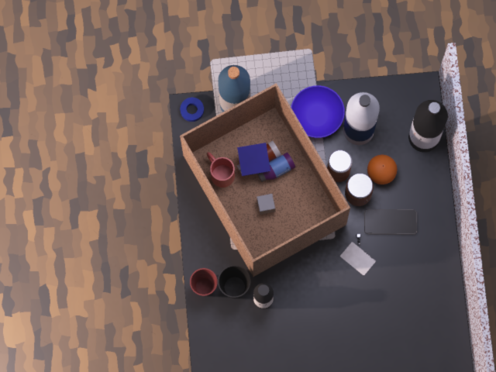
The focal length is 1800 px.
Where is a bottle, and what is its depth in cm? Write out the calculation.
Position in the image: (277, 167)
Edge pixels: (258, 177), (292, 159)
Apparent size = sqrt((292 - 258)^2 + (177 - 159)^2) = 38 px
Physical size: about 10.6 cm
Depth = focal length * physical size / apparent size = 1800 * 10.6 / 38 = 502.1 cm
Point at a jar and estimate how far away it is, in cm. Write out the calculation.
Position in the image: (359, 189)
Edge pixels: (346, 189), (373, 189)
Apparent size = 373 - 346 = 27 px
Physical size: about 7.5 cm
Depth = focal length * physical size / apparent size = 1800 * 7.5 / 27 = 500.0 cm
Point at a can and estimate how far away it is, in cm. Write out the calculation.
Position in the image: (339, 165)
Edge pixels: (327, 165), (350, 165)
Apparent size = 350 - 327 = 23 px
Physical size: about 6.4 cm
Depth = focal length * physical size / apparent size = 1800 * 6.4 / 23 = 500.9 cm
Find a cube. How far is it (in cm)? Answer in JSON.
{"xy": [266, 204], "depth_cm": 499.0}
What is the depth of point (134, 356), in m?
5.76
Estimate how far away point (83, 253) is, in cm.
583.9
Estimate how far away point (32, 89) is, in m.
5.97
